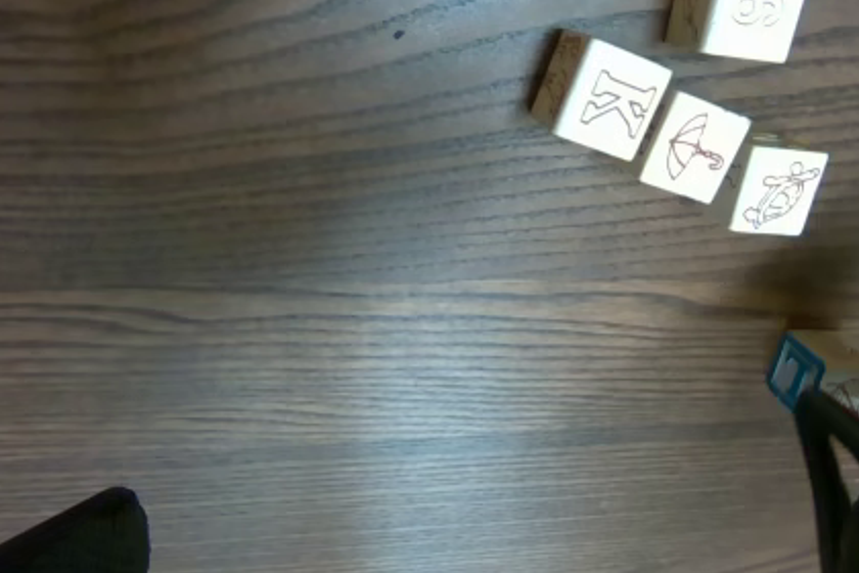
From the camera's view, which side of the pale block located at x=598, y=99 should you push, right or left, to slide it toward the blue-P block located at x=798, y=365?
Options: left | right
left
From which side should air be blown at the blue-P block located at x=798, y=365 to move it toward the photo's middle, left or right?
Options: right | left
right
